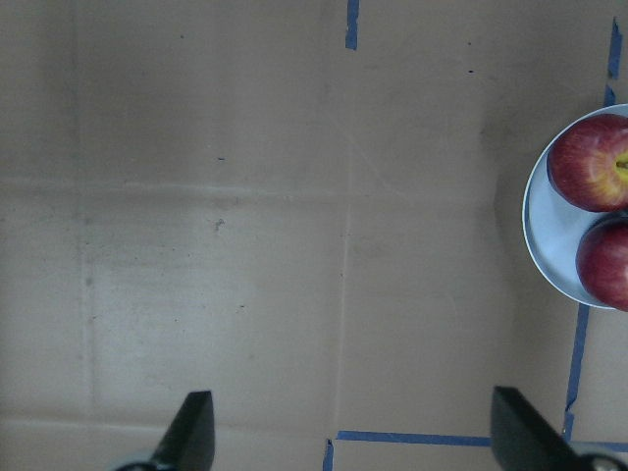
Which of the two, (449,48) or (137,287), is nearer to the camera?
(449,48)

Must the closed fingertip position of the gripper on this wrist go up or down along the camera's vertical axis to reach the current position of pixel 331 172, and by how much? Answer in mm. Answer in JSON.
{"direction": "up", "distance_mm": 116}

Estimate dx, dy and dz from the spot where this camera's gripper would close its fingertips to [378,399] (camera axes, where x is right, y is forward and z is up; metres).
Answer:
(0.047, 0.290, -0.106)

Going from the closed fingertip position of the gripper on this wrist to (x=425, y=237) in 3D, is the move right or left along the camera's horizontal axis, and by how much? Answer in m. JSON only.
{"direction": "right", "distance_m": 0.088}

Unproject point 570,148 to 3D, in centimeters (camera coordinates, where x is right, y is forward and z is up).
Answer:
(20.0, 36.1, 6.7)

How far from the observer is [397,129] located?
1.358 feet

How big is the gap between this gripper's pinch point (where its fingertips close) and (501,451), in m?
0.05

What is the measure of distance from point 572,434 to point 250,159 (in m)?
0.42

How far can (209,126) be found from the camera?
16.35 inches

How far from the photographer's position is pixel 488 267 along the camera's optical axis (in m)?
0.43

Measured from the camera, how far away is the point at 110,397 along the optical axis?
45.3cm

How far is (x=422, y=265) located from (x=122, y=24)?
351mm

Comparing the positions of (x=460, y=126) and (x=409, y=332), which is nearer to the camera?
(x=460, y=126)

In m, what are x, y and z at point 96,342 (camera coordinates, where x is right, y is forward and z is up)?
(-0.219, 0.445, -0.109)

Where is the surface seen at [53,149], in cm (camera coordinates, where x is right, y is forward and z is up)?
(-24.7, 41.9, 7.7)

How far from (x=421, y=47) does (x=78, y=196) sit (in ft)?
1.13

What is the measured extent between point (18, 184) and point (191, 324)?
0.21m

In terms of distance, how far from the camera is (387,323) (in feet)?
1.44

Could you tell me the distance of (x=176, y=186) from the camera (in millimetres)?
423

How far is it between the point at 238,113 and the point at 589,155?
0.29 m

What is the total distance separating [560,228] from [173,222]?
0.36 m

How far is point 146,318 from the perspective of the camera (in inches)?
17.35

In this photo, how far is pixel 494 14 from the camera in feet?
1.31

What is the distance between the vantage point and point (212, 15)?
1.320 ft
